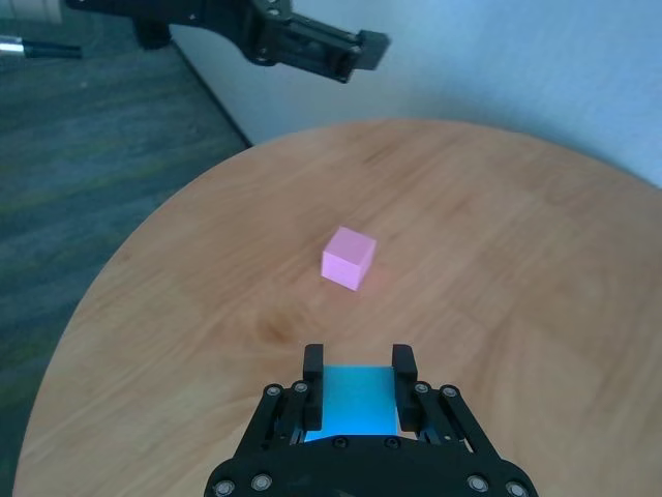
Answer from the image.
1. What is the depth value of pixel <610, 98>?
It's about 43.5 centimetres away.
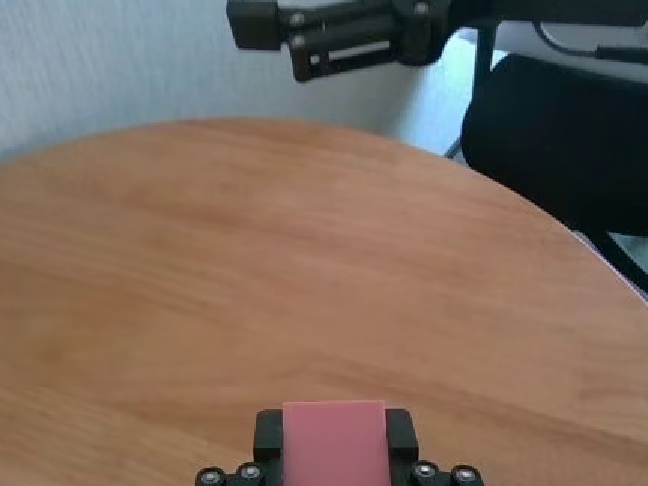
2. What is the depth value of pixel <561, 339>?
It's about 36.5 centimetres away.
